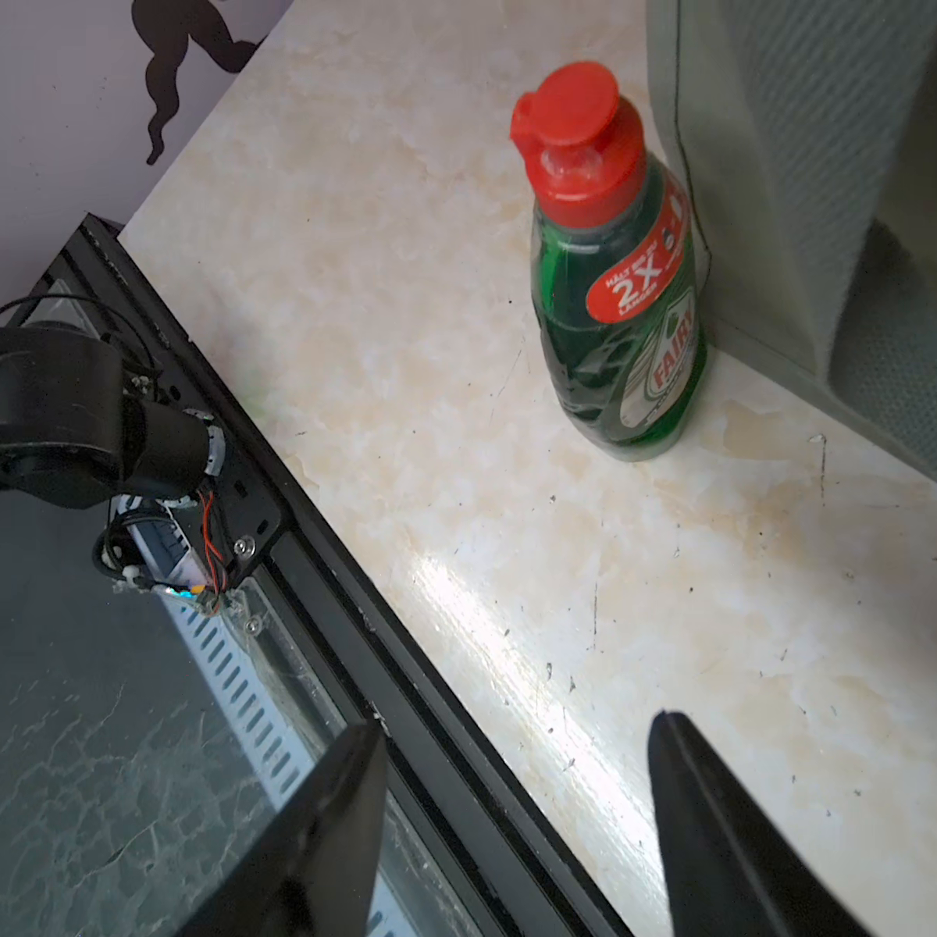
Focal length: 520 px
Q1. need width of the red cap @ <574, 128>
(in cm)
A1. The red cap @ <574, 128> is approximately 2.9 centimetres in width.

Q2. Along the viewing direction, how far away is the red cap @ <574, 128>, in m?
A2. Seen from the camera, the red cap @ <574, 128> lies at a depth of 0.122 metres.

